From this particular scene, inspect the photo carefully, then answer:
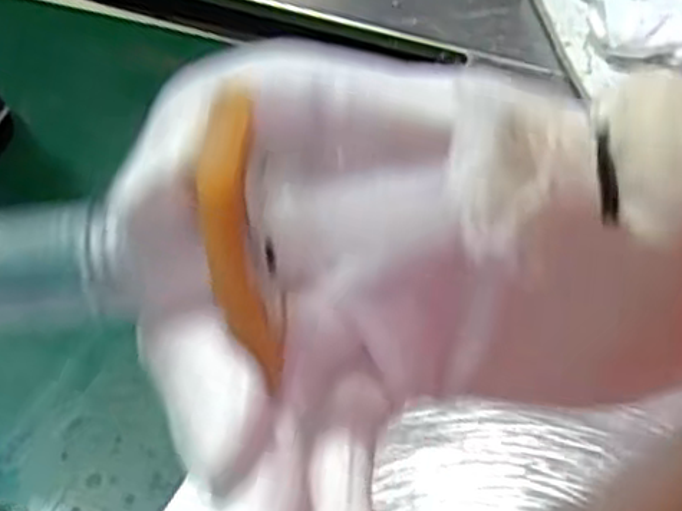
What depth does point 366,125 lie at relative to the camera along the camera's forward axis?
0.179 metres

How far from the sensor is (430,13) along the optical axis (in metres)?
0.520

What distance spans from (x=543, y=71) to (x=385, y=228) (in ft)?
1.079

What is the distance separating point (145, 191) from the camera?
0.480 ft

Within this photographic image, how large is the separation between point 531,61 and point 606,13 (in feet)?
0.161

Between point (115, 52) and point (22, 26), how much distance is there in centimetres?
7.0

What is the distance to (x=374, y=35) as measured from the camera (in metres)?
0.527

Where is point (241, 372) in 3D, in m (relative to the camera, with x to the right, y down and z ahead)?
(-0.015, 0.018, 0.156)

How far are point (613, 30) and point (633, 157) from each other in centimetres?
31.9

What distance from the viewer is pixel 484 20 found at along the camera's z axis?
0.514 meters

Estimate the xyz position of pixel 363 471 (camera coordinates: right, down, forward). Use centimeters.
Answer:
(0.5, 4.0, 18.6)

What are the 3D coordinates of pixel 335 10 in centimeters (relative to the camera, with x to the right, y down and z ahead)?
(-0.2, -13.3, 53.0)

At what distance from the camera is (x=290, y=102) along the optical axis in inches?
6.74

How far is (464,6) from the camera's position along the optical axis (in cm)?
52.4

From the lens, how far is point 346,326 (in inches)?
7.64

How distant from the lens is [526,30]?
504 mm
